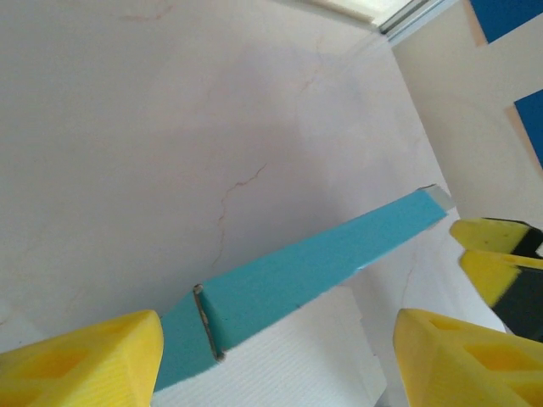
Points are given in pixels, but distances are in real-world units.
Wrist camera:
Between pixel (483, 154) and pixel (183, 241), what's the distance?
Answer:
58.8 cm
Is pixel (483, 154) nearer the camera than pixel (360, 113), or is it the reverse?
Answer:
pixel (360, 113)
When you look at this photo, can you tell me which of the two, pixel (312, 16) or pixel (522, 201), is positioned farther away from the camera that took it?
Answer:
pixel (522, 201)
Compared with pixel (71, 237), is pixel (183, 241) closer to the camera? Reply YES or NO.
Answer:
NO
Depth of pixel (517, 47) from the viewer?
Answer:
54.9 cm
So how far is pixel (71, 237) from pixel (517, 47)?
Answer:
69.2 cm
